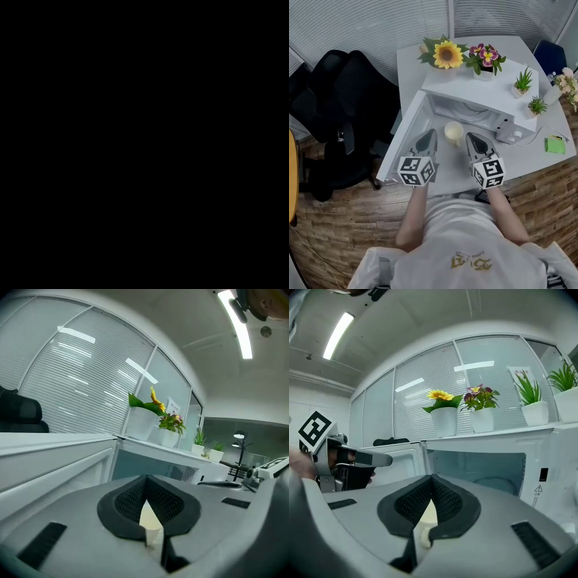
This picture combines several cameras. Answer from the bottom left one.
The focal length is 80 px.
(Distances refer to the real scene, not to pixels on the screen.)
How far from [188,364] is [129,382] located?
5.450 feet

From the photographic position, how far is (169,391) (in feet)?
3.938

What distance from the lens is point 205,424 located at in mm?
2202

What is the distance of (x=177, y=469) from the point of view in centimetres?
38.1

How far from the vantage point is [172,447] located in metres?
0.350

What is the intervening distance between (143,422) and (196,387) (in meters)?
2.251

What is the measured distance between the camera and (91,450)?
0.101 m

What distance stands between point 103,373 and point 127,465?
0.849 meters

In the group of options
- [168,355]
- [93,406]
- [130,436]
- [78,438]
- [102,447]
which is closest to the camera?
[78,438]

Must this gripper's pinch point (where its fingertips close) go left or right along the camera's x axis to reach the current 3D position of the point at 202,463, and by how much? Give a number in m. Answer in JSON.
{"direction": "right", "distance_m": 0.191}

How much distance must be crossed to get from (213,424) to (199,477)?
2549mm

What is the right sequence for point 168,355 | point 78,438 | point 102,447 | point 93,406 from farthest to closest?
1. point 168,355
2. point 93,406
3. point 102,447
4. point 78,438

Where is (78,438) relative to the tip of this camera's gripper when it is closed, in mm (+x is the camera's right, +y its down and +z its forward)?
(-81, -47, -31)

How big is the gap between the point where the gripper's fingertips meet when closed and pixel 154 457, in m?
0.132

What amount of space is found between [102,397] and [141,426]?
68.8cm

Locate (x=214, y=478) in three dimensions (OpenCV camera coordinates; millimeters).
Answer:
(251, 163, 235)

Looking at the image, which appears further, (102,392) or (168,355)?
(168,355)

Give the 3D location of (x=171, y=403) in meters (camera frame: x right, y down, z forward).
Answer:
(0.411, -0.456, 1.234)

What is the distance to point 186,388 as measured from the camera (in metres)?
1.496

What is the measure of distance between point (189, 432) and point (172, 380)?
3.790 feet

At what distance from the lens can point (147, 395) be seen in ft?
3.225

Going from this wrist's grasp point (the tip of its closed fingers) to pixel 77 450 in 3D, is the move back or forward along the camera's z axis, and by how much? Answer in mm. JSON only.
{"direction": "back", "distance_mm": 37}

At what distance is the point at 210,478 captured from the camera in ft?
0.793

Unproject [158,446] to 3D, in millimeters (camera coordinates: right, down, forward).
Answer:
(46, 43, 270)

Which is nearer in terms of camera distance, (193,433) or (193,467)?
(193,467)

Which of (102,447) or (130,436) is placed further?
(130,436)

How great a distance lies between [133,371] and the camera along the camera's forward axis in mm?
843
